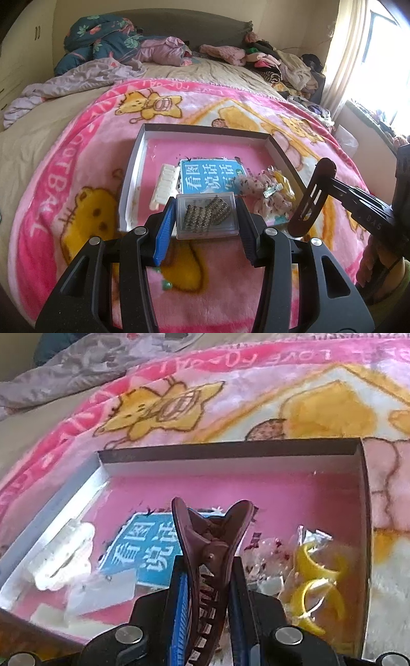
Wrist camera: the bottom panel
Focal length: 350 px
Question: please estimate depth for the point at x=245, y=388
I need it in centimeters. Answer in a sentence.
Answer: From the lens, the point at x=245, y=388 is about 52.5 centimeters away.

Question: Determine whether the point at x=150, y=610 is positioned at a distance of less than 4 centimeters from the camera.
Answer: No

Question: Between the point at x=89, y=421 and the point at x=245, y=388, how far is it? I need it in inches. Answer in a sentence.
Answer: Between the point at x=245, y=388 and the point at x=89, y=421, the distance is 11.0 inches.

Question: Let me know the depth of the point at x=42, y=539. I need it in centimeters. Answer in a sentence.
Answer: The point at x=42, y=539 appears at a camera distance of 33.3 centimeters.

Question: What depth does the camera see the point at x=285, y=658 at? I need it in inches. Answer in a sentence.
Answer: Looking through the camera, the point at x=285, y=658 is about 2.8 inches away.

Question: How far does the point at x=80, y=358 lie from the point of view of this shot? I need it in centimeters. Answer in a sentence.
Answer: From where the picture was taken, the point at x=80, y=358 is about 95.3 centimeters away.

